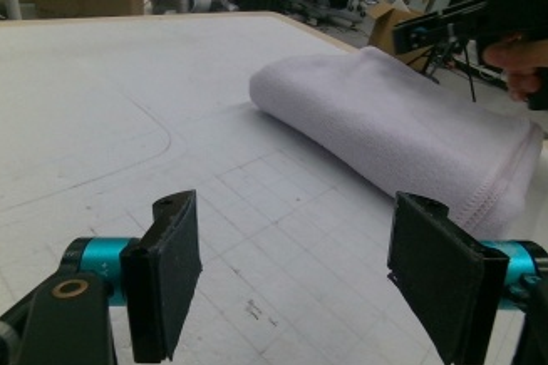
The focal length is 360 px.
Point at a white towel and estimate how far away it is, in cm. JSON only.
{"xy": [436, 148], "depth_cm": 21.9}
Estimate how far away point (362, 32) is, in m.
3.276
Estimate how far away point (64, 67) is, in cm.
28.5
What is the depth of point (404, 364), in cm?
15.0
